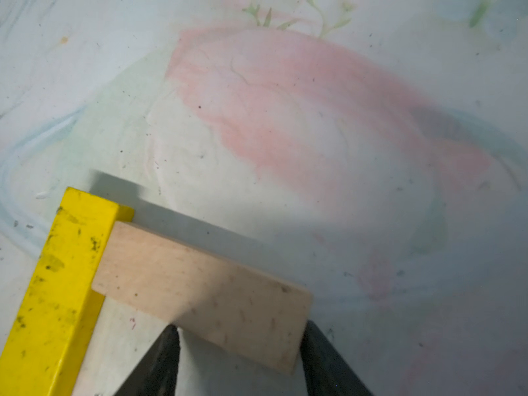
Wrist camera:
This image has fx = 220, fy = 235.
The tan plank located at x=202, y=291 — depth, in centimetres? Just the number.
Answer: 8.7
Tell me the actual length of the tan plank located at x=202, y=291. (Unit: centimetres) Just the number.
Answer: 8.8
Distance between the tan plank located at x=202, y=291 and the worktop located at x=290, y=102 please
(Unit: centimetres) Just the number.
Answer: 9.7
